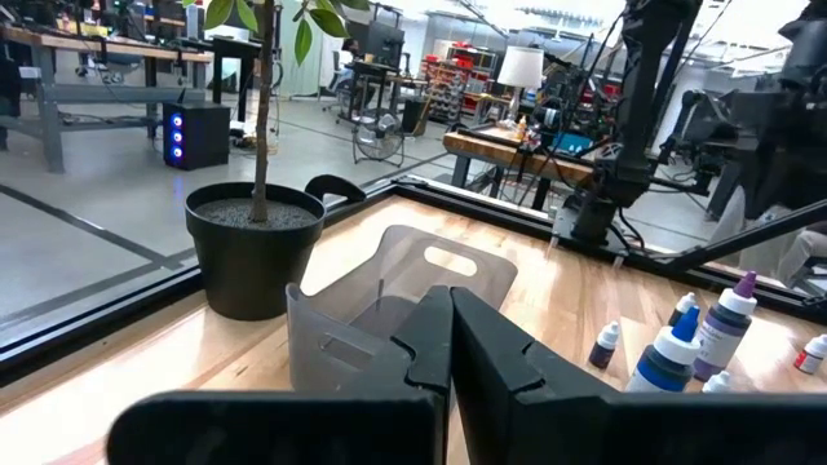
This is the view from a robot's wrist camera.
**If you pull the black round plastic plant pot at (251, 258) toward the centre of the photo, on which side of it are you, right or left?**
Right.

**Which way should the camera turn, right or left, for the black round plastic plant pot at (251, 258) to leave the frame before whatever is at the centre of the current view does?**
Right.

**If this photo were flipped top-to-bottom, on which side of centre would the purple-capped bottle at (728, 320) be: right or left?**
Right.

